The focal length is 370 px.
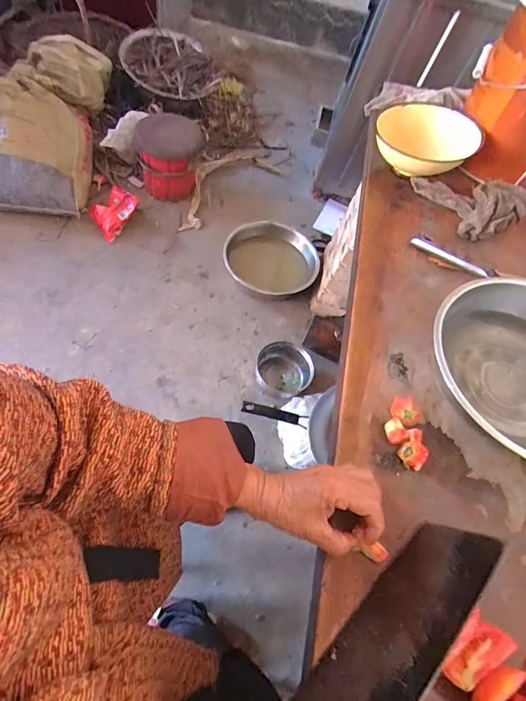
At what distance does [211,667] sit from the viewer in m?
0.44

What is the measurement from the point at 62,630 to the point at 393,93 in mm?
1073

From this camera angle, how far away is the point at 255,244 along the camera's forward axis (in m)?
1.34

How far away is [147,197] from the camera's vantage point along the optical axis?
4.604ft

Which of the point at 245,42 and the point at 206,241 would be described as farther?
the point at 245,42

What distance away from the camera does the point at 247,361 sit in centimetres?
115.6

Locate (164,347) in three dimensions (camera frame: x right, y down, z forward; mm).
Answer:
(-313, -9, 1112)

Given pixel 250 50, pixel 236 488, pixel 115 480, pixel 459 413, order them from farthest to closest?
1. pixel 250 50
2. pixel 459 413
3. pixel 236 488
4. pixel 115 480

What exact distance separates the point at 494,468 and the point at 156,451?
38.7 centimetres

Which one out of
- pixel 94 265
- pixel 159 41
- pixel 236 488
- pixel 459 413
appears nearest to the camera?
pixel 236 488

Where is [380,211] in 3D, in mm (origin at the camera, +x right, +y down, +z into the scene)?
(189, -231, 640)

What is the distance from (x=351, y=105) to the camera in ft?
4.31

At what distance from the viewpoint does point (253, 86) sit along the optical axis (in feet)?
6.62

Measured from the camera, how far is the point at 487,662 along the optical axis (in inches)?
13.32

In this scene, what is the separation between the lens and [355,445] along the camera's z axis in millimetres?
436

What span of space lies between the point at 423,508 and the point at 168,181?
1.30 m

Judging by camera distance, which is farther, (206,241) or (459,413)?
(206,241)

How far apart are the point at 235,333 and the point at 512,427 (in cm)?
83.9

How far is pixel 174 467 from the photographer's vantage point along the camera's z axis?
0.34 meters

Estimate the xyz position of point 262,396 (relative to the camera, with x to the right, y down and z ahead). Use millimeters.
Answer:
(-11, 140, 1121)

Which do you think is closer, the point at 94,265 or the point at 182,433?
the point at 182,433

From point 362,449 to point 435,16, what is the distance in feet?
3.93

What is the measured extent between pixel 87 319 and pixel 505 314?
1025mm
